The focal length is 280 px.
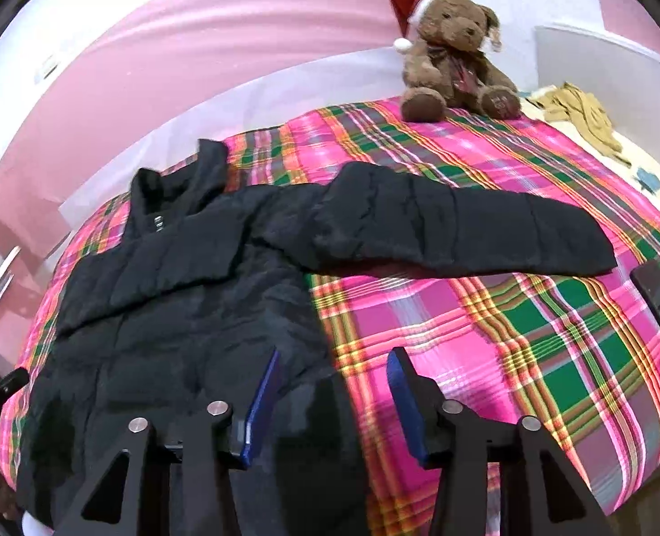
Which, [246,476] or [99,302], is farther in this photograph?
[99,302]

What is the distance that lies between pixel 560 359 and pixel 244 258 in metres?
0.319

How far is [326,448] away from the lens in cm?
13.6

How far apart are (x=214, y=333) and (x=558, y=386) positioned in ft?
0.942

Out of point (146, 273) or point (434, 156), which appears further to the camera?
point (434, 156)

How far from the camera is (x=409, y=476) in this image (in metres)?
0.133

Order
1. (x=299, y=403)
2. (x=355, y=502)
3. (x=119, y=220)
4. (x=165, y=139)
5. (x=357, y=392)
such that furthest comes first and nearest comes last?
(x=165, y=139) > (x=119, y=220) > (x=357, y=392) > (x=299, y=403) > (x=355, y=502)

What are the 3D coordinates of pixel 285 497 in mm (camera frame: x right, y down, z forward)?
(-26, 129, 116)

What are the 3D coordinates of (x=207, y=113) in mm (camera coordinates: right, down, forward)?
(-376, -480, 701)

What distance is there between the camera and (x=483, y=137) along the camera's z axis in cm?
47.8

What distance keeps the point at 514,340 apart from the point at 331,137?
58.0 cm

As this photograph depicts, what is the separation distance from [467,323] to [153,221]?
1.635 ft

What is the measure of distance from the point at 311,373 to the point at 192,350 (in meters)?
0.117

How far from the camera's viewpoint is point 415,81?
53.6 cm

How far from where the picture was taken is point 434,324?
0.218 meters

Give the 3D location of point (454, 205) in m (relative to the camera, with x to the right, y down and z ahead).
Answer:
(0.138, -0.071, 0.284)

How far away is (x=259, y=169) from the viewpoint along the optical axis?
563 millimetres

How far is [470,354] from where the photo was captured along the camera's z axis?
18.1 centimetres

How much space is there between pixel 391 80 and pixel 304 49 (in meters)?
0.287

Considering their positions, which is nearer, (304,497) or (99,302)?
(304,497)

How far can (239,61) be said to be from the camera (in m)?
0.614

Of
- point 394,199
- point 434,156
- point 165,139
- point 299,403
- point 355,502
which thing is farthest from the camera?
point 165,139

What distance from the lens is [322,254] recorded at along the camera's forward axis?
26.8 centimetres
